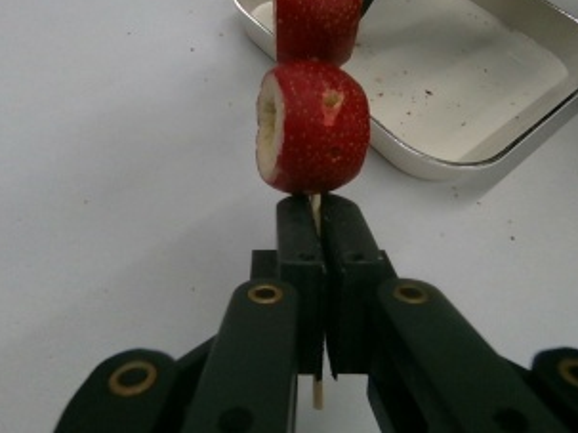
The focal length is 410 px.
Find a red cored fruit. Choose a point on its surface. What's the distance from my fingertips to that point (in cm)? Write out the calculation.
Where the fingertips would meet: pixel (308, 227), depth ≈ 11.2 cm
Red cored fruit: pixel (311, 102), depth ≈ 8.2 cm
Forward = object depth - fingertip depth = 8.2 - 11.2 = -3.0 cm
Right of the fingertips ≈ -0.2 cm
Down from the fingertips ≈ -2.7 cm
Distance = √(forward² + right² + down²) = √((-3.0)² + (-0.2)² + (-2.7)²) = 4.0 cm
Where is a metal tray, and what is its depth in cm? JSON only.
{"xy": [474, 65], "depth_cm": 21.0}
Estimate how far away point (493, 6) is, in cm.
23.7
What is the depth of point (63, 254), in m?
0.134
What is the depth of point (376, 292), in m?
0.070
